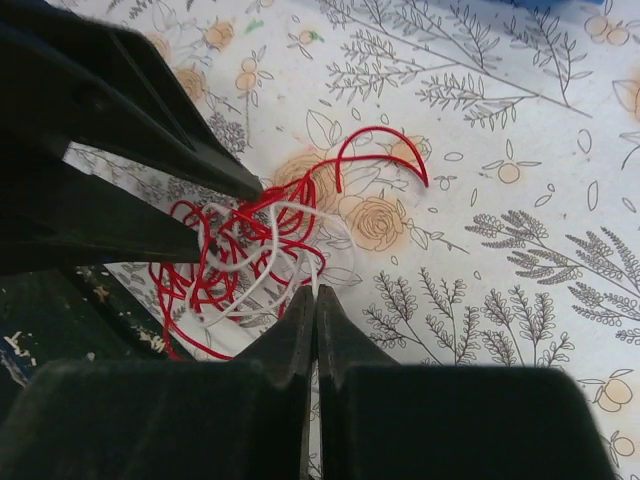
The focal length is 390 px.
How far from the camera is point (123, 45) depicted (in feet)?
0.47

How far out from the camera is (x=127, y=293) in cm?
25.0

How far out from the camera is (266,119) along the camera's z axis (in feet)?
0.72

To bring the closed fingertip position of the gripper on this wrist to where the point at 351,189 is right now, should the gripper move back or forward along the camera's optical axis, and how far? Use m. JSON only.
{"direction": "forward", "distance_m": 0.049}

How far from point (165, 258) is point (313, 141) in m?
0.10

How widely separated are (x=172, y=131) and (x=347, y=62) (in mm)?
110

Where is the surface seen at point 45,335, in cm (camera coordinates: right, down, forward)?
(-17.6, 5.8, 24.9)

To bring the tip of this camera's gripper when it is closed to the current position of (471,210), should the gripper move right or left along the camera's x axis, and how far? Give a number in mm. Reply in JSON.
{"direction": "right", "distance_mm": 71}

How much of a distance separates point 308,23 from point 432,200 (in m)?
0.12

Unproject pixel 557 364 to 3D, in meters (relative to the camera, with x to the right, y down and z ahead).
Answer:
(0.098, 0.050, 0.161)

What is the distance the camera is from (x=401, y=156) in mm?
193

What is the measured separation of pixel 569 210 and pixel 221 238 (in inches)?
6.60

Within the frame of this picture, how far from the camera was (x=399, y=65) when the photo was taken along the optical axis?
20.0cm

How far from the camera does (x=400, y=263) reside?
0.19m

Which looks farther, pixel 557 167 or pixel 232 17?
pixel 232 17

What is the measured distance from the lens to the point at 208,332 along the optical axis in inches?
8.28

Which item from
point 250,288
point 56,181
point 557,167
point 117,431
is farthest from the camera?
point 250,288

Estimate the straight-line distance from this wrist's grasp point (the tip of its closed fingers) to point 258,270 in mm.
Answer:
64

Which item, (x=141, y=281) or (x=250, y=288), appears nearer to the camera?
(x=250, y=288)

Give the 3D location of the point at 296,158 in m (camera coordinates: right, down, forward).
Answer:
(-0.013, -0.046, 0.210)

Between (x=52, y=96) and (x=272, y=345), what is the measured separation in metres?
0.09

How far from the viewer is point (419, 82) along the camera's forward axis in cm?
19.6

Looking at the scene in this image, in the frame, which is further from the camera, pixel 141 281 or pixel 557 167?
pixel 141 281

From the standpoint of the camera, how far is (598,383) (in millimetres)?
156

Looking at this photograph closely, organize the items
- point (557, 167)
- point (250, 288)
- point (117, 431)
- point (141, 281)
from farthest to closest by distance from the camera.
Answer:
point (141, 281) → point (250, 288) → point (557, 167) → point (117, 431)

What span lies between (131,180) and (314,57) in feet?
0.43

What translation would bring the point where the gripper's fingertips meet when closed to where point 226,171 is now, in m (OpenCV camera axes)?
(-0.035, -0.048, 0.005)
